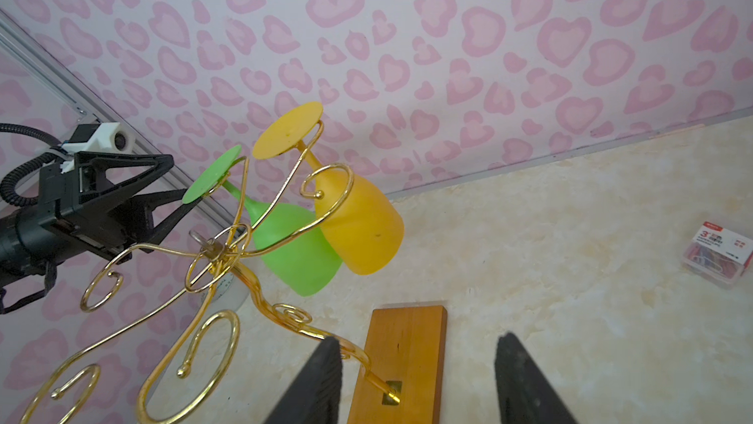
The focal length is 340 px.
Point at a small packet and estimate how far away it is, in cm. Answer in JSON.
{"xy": [718, 253], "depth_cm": 37.2}
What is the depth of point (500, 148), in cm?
64.3
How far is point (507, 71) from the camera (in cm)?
54.5
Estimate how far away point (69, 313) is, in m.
0.632
